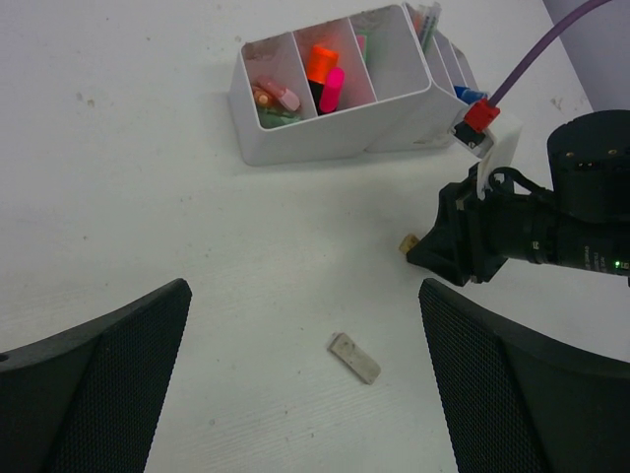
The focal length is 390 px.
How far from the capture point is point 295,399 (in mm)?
351

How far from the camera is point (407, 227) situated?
455mm

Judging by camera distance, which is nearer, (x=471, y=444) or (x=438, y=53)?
(x=471, y=444)

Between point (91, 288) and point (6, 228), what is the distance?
80mm

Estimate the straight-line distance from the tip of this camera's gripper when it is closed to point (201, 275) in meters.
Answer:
0.228

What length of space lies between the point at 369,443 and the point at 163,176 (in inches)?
12.68

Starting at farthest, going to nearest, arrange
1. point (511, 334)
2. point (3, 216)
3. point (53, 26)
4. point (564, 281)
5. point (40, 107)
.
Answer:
point (564, 281) → point (53, 26) → point (40, 107) → point (3, 216) → point (511, 334)

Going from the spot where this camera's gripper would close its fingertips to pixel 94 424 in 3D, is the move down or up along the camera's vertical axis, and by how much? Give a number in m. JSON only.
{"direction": "down", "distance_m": 0.017}

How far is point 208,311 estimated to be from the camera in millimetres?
345

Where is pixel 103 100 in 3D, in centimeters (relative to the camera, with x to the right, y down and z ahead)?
(-20.8, -13.3, 36.4)

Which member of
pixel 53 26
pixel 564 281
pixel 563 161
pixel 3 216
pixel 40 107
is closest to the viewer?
pixel 563 161

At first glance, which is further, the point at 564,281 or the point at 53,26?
the point at 564,281

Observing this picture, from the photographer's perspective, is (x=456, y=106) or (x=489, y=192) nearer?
(x=489, y=192)

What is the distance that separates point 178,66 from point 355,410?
39.6 cm

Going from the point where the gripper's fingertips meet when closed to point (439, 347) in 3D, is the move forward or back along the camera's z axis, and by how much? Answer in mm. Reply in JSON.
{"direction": "back", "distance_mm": 26}

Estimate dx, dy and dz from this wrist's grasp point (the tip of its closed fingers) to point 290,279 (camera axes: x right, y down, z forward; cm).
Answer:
(-2.2, 1.5, 23.4)

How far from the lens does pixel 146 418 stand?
0.110 metres

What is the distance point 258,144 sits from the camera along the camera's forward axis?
360 mm

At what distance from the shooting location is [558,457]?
0.067 metres

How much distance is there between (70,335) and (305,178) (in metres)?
0.346

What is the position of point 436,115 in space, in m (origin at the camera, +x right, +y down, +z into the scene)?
(0.123, -0.132, 0.408)

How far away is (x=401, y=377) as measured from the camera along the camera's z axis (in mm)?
397

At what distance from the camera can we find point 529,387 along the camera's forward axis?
0.234ft

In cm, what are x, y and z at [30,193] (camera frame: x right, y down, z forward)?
(-24.4, -3.8, 31.8)

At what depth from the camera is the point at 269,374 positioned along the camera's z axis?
349 millimetres

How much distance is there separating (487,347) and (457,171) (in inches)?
18.22

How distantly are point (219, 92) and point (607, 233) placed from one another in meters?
0.377
